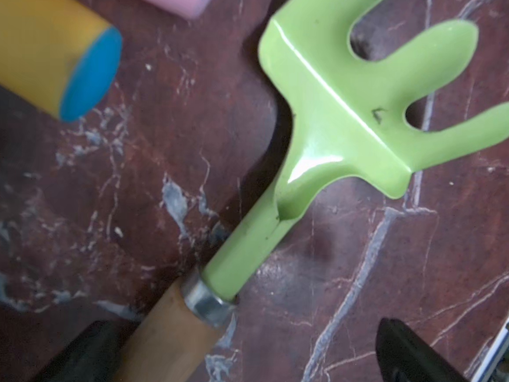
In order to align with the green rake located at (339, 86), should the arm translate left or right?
Right for the green rake located at (339, 86).
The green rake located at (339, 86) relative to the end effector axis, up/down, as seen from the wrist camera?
The green rake located at (339, 86) is 6.8 centimeters up.
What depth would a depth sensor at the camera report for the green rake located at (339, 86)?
The depth is 8.9 centimeters.
